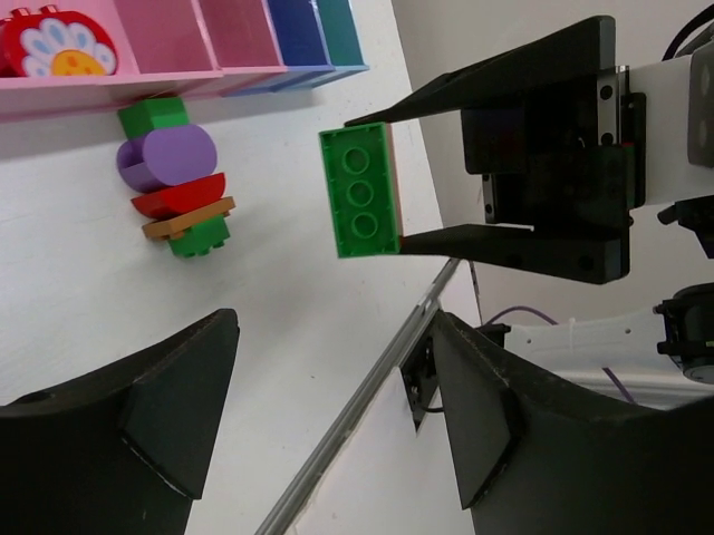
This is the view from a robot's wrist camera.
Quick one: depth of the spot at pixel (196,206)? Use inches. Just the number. 12.3
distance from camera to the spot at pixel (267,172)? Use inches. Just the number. 16.8
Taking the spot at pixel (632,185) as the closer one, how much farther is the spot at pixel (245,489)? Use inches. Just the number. 7.2
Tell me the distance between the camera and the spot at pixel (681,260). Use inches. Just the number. 29.5
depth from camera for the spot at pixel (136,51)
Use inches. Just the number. 12.0
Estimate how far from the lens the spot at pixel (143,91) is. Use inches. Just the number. 10.5
